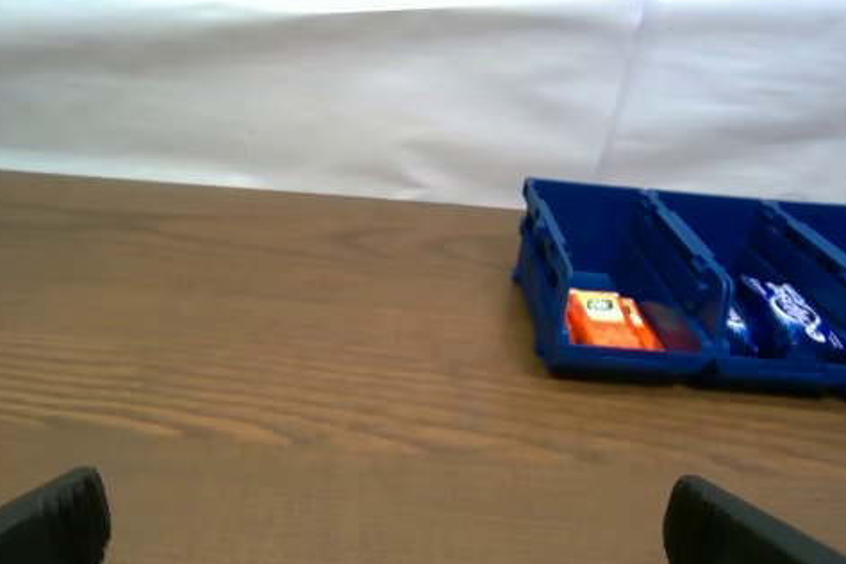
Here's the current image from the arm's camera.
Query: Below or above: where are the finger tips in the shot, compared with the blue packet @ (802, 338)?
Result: Below
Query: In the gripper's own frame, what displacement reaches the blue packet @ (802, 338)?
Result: 253 millimetres right, 111 millimetres down, 257 millimetres forward
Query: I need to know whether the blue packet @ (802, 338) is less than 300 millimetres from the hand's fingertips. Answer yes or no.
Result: No
